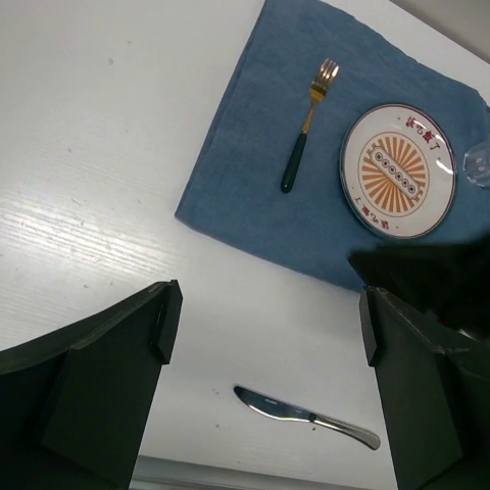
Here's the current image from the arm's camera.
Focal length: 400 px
<question>How should I move, left or right, to get my gripper in line with the green-handled gold fork at (304, 134)?</question>
<answer>right</answer>
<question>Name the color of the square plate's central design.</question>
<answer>The plate is round; its design is orange.</answer>
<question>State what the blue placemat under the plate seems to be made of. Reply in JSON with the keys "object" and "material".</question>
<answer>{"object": "blue placemat", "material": "fabric"}</answer>
<question>Still short of the green-handled gold fork at (304, 134) after the jaws advance 20 cm straight ahead?</question>
<answer>yes</answer>
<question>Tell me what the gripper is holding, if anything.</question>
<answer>Nothing; its jaws are open.</answer>
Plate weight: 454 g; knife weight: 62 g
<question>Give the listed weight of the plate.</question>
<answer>454 g</answer>
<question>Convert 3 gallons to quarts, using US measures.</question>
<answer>12 quarts</answer>
